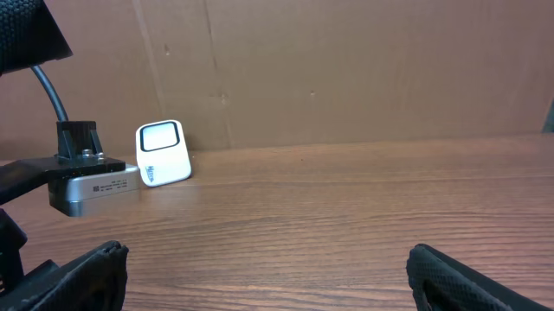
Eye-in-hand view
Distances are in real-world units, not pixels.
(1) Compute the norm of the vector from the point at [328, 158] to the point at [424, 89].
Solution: About 23.9cm
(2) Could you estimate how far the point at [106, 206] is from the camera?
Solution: About 17.1cm
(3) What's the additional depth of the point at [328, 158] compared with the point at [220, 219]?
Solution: About 14.7cm
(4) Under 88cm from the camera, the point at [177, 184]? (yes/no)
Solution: Yes
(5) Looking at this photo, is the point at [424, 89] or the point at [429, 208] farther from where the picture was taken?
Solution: The point at [424, 89]
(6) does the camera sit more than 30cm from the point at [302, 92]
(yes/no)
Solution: Yes
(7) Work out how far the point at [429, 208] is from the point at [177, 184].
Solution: About 42.3cm
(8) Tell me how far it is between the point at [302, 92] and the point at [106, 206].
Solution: About 47.7cm
